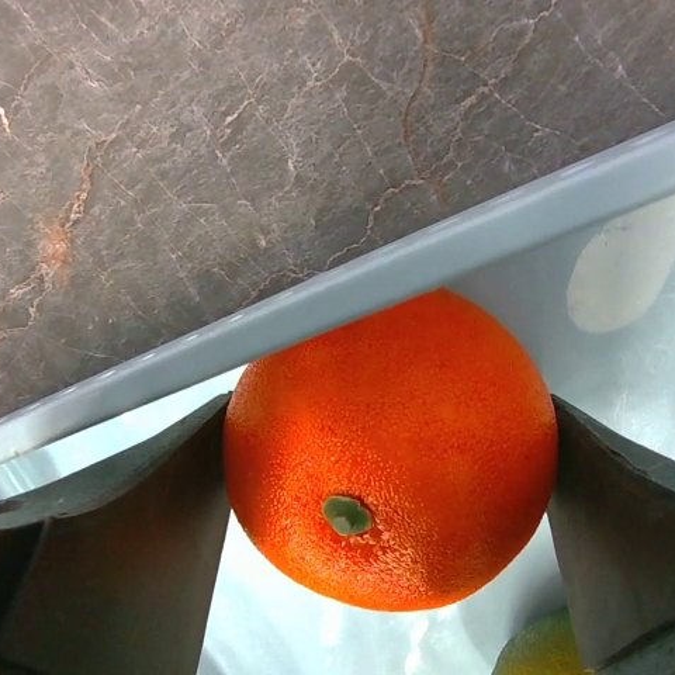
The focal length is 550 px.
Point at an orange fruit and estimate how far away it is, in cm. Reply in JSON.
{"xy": [390, 442], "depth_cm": 10.4}
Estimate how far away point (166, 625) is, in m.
0.097
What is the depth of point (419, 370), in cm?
10.8
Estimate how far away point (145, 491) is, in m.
0.089
